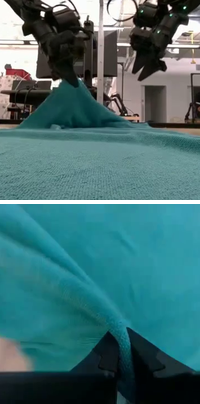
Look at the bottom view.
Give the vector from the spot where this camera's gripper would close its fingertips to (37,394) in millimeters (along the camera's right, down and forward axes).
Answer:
(-26, -2, -73)

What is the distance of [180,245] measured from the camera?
243 millimetres

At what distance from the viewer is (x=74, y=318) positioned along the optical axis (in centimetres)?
19.2

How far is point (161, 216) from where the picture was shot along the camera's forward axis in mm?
247

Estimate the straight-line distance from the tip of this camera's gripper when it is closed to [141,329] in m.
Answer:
0.112

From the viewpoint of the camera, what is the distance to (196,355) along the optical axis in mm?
219

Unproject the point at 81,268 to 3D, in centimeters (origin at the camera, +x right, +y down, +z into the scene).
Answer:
(-2.1, -4.2, 21.7)

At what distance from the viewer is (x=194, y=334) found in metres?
0.224

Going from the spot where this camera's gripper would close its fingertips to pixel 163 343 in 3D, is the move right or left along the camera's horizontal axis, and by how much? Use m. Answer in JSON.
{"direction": "right", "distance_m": 0.064}

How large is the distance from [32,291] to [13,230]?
66 mm

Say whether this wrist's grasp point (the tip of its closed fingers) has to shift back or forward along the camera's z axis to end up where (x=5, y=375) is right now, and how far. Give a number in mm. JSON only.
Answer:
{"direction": "back", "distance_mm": 74}

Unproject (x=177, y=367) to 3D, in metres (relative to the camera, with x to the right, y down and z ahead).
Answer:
(0.027, 0.021, 0.060)

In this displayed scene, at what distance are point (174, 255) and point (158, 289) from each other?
0.056m

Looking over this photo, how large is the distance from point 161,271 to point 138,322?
75 millimetres

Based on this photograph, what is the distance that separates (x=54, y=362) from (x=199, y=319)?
187 mm

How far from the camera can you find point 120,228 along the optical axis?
0.772 ft

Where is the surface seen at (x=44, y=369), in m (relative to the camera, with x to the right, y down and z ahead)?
(-0.057, 0.069, 0.187)

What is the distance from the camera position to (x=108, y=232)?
0.760 ft

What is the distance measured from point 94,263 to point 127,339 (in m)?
0.151

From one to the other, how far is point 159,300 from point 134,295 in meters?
0.033

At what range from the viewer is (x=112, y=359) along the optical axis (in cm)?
6.6

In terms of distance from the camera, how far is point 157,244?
238mm
